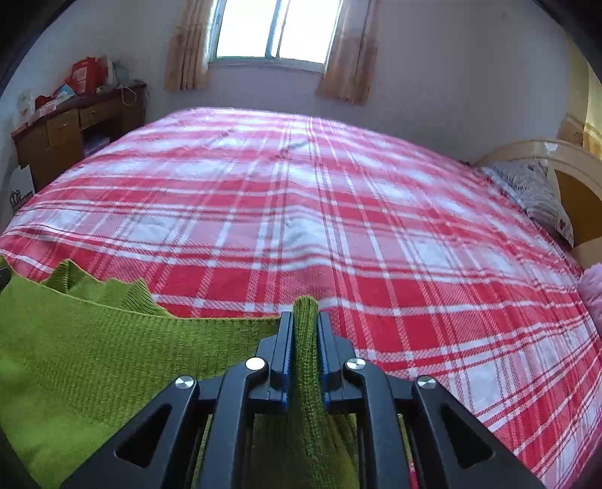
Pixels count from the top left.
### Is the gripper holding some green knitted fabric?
Yes, it is

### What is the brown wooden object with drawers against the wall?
It is a desk.

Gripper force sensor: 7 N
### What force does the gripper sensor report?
The gripper force sensor reports 7 N.

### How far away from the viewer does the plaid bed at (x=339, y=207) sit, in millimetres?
approximately 293 mm

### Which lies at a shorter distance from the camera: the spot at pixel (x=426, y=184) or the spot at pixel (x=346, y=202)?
the spot at pixel (x=346, y=202)

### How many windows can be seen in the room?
One window

